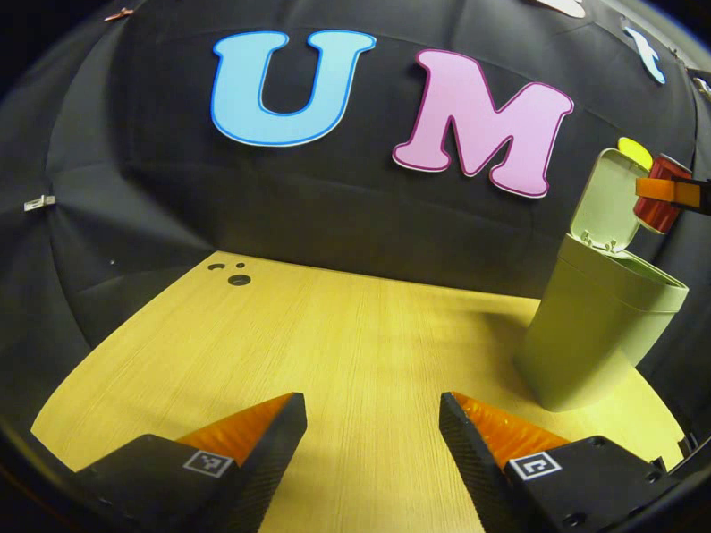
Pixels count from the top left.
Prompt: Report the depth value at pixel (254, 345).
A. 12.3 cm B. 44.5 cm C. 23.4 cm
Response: B. 44.5 cm

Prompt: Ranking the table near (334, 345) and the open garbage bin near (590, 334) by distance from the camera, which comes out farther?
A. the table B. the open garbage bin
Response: A. the table

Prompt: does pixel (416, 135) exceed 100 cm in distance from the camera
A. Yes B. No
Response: B. No

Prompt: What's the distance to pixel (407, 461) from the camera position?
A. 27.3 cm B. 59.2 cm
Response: A. 27.3 cm

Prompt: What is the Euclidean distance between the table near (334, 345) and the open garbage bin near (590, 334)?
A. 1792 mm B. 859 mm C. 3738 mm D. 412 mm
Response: D. 412 mm

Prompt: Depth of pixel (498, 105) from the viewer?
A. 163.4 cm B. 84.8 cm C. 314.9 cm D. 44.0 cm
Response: D. 44.0 cm

